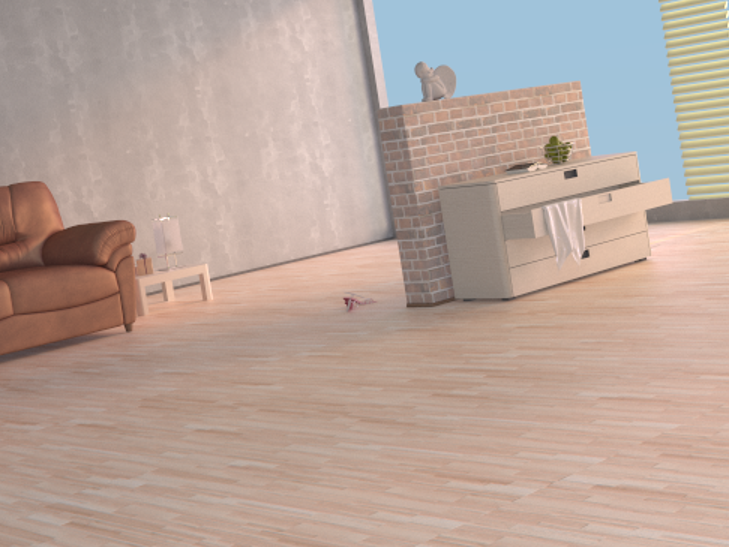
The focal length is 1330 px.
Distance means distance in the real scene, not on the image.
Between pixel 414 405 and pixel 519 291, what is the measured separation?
2.21m

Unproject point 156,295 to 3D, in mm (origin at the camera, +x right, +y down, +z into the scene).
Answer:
(-1496, 154, 9918)

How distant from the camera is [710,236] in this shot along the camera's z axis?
797 centimetres

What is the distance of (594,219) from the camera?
22.1 feet

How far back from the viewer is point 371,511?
3.41 meters

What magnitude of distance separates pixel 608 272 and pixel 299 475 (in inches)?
142

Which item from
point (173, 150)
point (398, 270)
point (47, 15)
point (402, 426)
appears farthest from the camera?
point (173, 150)

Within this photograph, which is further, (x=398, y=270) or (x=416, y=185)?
(x=398, y=270)

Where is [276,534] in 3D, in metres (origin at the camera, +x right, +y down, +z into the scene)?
(-0.21, 0.64, 3.37)

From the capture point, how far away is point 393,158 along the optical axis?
6933mm

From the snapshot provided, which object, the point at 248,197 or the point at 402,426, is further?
the point at 248,197

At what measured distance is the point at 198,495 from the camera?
3.89 metres

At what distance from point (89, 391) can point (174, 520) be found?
250 centimetres

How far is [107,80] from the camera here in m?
9.87

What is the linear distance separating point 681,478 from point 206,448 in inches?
71.3

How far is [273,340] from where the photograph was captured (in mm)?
6666

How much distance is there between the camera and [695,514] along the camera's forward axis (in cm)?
292

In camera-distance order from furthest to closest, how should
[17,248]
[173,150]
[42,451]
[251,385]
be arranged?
1. [173,150]
2. [17,248]
3. [251,385]
4. [42,451]

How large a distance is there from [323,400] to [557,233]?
2.05 meters

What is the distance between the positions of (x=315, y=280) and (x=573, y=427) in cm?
535

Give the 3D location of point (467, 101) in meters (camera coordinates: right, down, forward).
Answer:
(0.55, -0.93, 7.10)

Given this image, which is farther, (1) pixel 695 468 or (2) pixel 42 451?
(2) pixel 42 451

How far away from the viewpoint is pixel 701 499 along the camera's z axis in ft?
9.90
